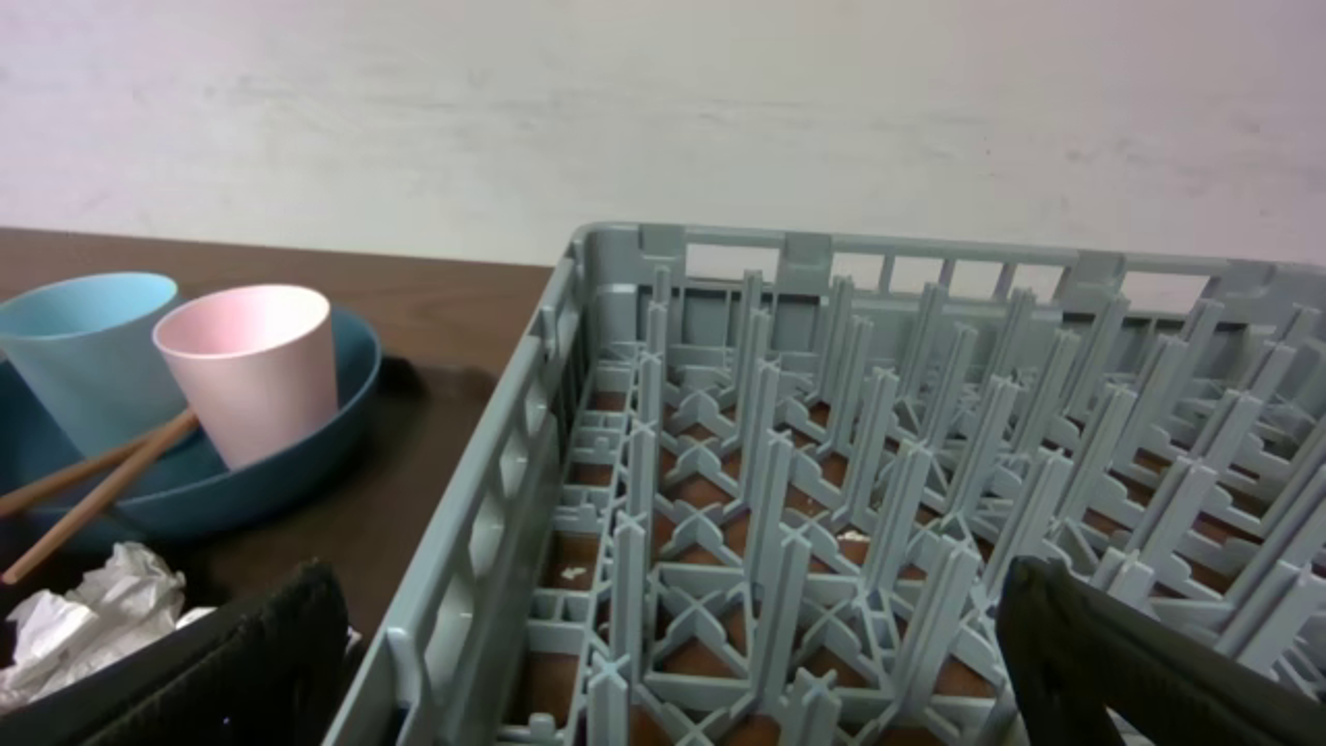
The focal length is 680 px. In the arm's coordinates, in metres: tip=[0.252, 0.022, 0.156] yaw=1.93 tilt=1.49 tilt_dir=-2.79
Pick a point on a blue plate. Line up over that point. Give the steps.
Blue plate: at (191, 500)
Going straight down, the gripper lands: below the image
Offset right in the image ~ -0.196 m
Offset up in the image ~ 0.154 m
Image right, in the arm's axes = (cos(yaw), sin(yaw)) = (cos(1.93), sin(1.93)) = (-0.352, 0.936)
Image up, in the arm's axes = (-sin(yaw), cos(yaw)) = (-0.936, -0.352)
Move = offset right * image right + offset up * image up = -0.196 * (-0.352, 0.936) + 0.154 * (-0.936, -0.352) = (-0.075, -0.238) m
Goal = tip + move = (0.252, 0.022) + (-0.075, -0.238) = (0.177, -0.216) m
Length of the move = sqrt((-0.075)**2 + (-0.238)**2) = 0.250 m
Already lined up (within 0.02 m)? 0.250 >= 0.02, so no
